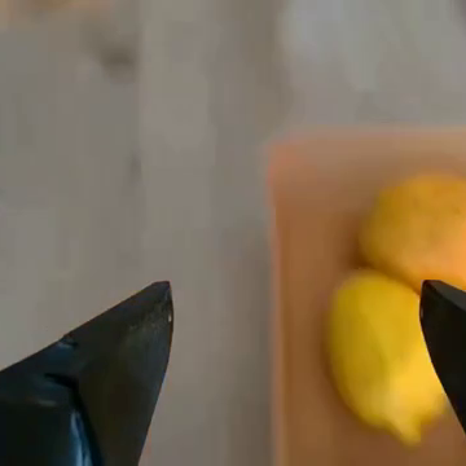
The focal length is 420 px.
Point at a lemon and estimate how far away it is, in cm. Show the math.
Position in the image: (388, 386)
Opposite edges: (359, 272), (403, 441)
Span in the image = sqrt((403 - 359)**2 + (441 - 272)**2) = 175 px
Real span ~ 7.3 cm
Depth = focal length * real span / span in the image = 420 * 7.3 / 175 = 17.5 cm
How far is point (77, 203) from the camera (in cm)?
25.9
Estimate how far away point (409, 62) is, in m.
0.29
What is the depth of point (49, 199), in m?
0.26
